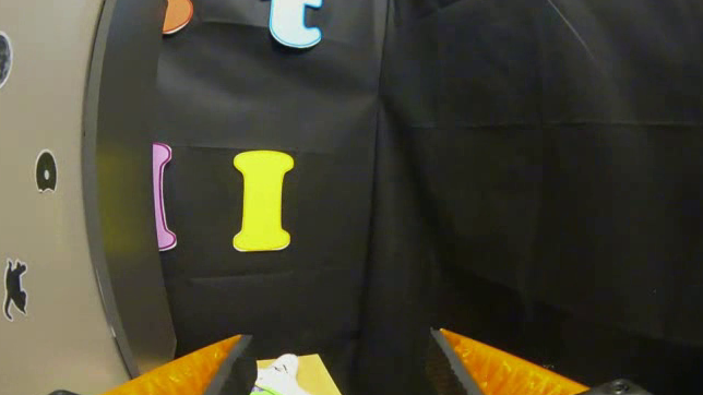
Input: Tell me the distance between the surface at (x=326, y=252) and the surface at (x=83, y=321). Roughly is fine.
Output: About 33 inches.
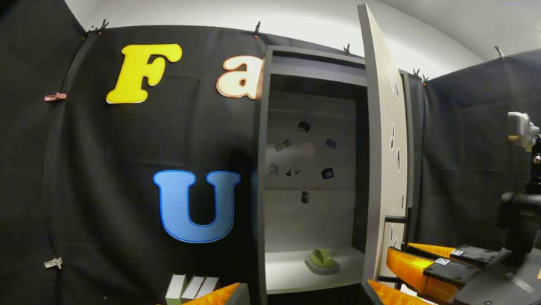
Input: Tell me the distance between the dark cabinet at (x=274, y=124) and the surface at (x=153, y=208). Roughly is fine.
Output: About 22 inches.
